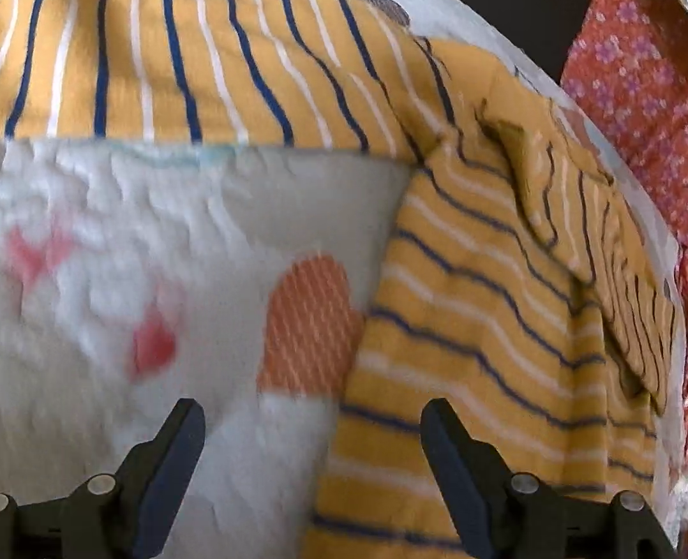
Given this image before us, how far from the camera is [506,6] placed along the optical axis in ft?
1.280

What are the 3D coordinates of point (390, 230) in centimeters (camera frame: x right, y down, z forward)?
(2.3, -2.4, 19.2)

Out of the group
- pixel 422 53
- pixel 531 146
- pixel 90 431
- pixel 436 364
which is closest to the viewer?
pixel 90 431

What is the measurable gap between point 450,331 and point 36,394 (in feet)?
0.522

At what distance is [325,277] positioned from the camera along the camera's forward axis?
6.42 inches

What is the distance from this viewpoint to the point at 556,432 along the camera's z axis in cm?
18.6

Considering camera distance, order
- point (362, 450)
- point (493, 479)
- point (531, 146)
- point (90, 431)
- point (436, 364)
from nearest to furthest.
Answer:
point (493, 479) < point (90, 431) < point (362, 450) < point (436, 364) < point (531, 146)

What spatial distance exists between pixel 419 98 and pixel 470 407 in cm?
17.5

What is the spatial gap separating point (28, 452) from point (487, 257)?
0.688 ft

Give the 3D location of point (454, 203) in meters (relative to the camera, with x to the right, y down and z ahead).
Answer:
(0.057, -0.039, 0.194)

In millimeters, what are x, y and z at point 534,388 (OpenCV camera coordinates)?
(103, 56, 186)

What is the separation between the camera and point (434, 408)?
10.0 centimetres

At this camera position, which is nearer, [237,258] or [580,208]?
[237,258]

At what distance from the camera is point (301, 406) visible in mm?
138

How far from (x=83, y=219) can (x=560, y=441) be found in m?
0.255

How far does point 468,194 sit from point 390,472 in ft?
0.471

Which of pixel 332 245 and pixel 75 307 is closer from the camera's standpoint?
pixel 75 307

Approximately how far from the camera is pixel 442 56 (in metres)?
0.252

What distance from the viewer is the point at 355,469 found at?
0.128 metres

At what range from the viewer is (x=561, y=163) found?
11.03 inches

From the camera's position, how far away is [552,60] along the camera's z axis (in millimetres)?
430

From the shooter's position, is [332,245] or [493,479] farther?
[332,245]
